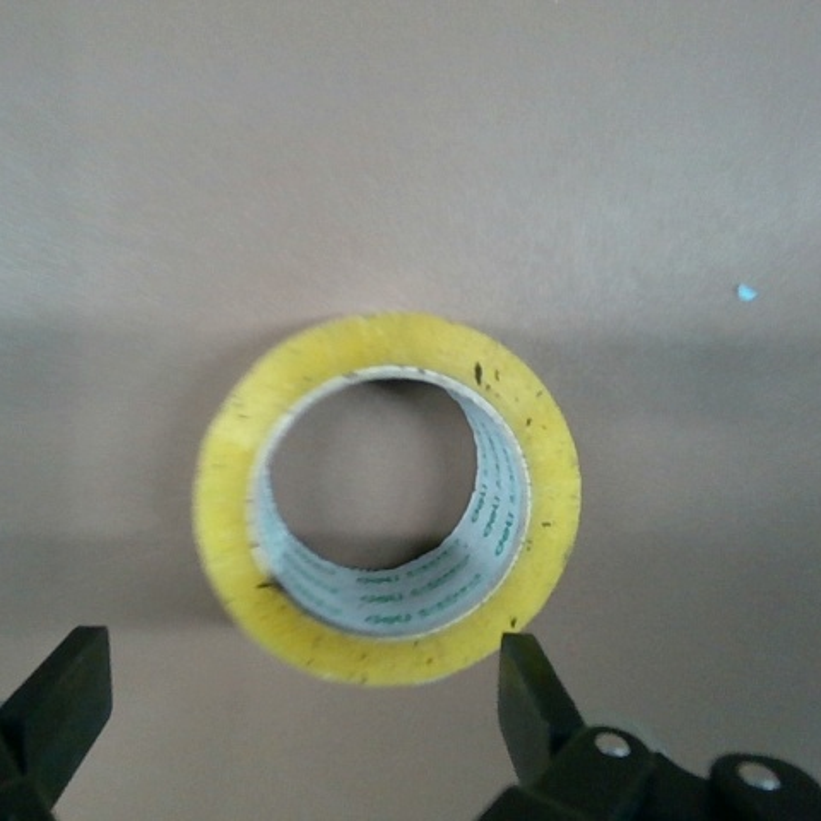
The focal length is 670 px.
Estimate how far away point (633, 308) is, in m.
0.227
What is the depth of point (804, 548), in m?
0.246
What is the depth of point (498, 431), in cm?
19.2
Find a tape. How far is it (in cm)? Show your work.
Location: (413, 623)
Edge pixels: (194, 499), (578, 499)
Span in pixels = 578 - 194 = 384 px
Physical span: about 10.8 cm
Depth = focal length * physical span / span in pixels = 670 * 10.8 / 384 = 18.8 cm
